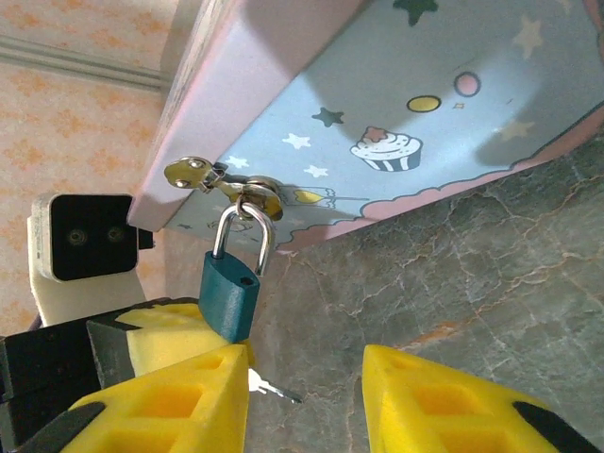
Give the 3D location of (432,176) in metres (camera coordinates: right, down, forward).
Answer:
(0.034, -0.013, 0.100)

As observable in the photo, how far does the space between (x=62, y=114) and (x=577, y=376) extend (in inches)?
33.04

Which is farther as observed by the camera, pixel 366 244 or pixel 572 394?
pixel 366 244

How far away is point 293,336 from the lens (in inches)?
9.93

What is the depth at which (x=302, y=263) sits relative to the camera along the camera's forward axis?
9.65 inches

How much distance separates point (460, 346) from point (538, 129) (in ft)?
0.306

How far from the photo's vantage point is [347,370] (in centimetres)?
20.1

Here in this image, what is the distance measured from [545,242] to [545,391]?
0.047 meters

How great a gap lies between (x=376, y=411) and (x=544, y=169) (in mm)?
93

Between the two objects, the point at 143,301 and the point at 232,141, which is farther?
the point at 143,301

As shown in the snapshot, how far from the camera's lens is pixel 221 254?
12.9cm

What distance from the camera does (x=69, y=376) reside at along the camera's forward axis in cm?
15.7

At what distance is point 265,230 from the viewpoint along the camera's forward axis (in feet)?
0.377

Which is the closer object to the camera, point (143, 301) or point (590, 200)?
point (590, 200)

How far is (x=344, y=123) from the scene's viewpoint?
0.084 m

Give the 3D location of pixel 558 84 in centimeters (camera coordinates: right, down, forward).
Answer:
(4.8, -2.6, 6.9)

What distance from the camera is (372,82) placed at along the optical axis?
0.238 ft

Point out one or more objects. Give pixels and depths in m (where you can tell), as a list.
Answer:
- bare key (268,386)
- teal padlock (230,298): 0.122 m
- pale blue cartoon tin (377,103): 0.077 m
